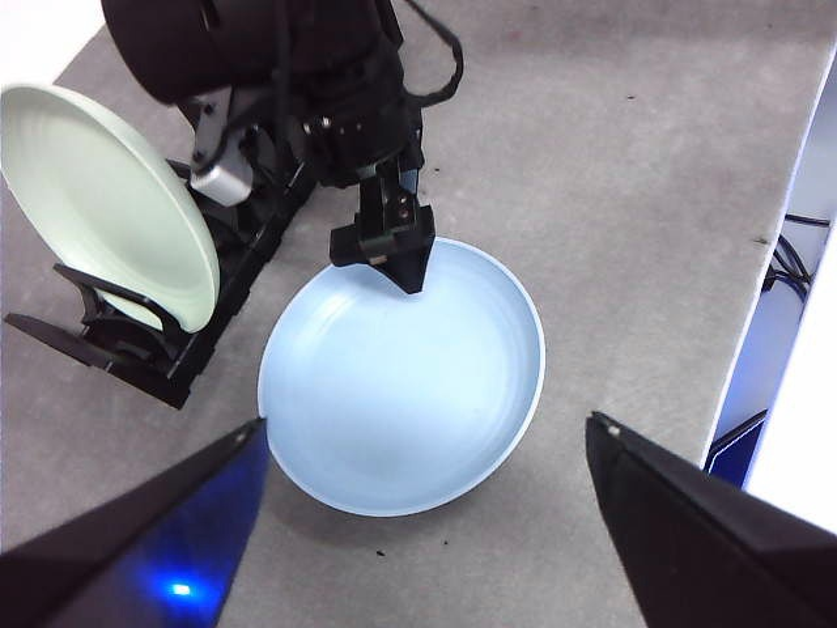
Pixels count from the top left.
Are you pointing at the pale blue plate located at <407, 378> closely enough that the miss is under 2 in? no
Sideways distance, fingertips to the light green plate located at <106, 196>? Close to 9 in left.
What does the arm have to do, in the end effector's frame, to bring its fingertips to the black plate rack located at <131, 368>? You'd move 8 in left, 4 in down and 10 in forward.
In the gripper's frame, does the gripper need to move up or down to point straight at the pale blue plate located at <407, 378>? In the tool frame, the vertical direction toward the pale blue plate located at <407, 378> is down.
